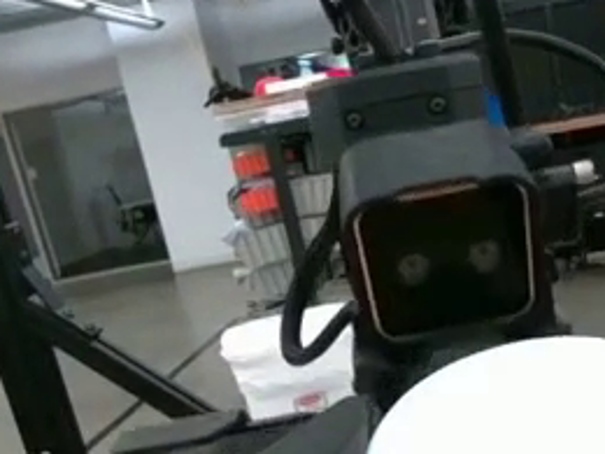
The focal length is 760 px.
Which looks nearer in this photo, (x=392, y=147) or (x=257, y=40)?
(x=392, y=147)

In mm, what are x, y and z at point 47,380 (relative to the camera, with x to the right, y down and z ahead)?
(-203, 127, 657)

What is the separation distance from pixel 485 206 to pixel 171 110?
17.961 ft

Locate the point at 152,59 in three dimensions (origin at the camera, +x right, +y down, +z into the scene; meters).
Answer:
(-0.974, -1.121, 5.513)

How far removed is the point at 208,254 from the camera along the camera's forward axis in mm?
5570

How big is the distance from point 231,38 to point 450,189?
550.4 cm

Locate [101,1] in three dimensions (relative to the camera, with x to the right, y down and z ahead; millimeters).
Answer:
(-1290, -1486, 5506)

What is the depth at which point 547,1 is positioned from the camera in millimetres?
4354

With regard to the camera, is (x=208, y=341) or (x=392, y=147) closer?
(x=392, y=147)

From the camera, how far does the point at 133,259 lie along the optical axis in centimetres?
564.3

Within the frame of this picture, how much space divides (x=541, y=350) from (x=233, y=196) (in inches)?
106.31

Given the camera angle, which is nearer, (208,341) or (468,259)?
(468,259)

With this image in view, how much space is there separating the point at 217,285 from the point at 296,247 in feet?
8.072

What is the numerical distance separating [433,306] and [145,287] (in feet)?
17.439

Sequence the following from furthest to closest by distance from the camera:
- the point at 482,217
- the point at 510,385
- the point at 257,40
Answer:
the point at 257,40
the point at 482,217
the point at 510,385

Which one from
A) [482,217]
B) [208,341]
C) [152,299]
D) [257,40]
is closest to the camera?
[482,217]

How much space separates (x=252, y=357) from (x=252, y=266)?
0.554m

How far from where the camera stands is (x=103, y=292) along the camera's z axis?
17.839 ft

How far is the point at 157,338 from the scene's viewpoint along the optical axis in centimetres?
405.9

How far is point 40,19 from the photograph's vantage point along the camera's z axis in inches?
219.21

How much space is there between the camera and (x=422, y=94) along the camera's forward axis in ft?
0.775

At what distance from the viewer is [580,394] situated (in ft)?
0.301

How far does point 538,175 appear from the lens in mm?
189
